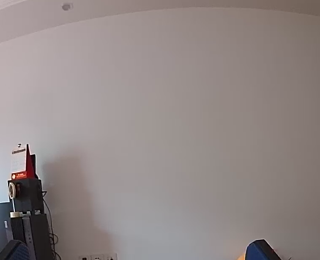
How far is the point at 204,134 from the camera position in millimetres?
1759

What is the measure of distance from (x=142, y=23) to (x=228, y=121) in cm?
101.6

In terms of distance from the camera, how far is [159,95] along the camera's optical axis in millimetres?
1818

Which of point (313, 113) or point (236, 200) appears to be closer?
point (236, 200)

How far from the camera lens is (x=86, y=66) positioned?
186.0cm

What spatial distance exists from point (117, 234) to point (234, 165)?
903 mm

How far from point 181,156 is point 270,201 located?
0.708m

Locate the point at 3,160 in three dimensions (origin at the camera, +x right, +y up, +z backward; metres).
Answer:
(-1.127, -0.195, -1.633)

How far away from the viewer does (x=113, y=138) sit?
1.714 metres

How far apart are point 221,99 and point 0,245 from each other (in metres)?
1.818

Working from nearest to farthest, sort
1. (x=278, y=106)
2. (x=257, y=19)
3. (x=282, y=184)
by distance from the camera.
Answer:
(x=282, y=184), (x=278, y=106), (x=257, y=19)

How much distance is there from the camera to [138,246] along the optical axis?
1.531 m

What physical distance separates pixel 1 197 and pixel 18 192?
16.70 inches

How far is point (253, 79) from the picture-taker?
1908 millimetres

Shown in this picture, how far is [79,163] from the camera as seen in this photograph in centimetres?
165.6

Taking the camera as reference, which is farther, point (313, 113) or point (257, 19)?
point (257, 19)

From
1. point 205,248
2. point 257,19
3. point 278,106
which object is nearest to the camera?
point 205,248

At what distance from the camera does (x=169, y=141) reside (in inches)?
68.12

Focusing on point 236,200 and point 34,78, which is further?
point 34,78

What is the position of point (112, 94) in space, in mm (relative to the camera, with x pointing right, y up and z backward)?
(-328, 250, -1802)

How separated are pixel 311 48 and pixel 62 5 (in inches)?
84.89

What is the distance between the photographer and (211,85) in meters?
1.864

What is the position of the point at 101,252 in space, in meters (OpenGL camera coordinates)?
(-0.365, -0.777, -1.506)
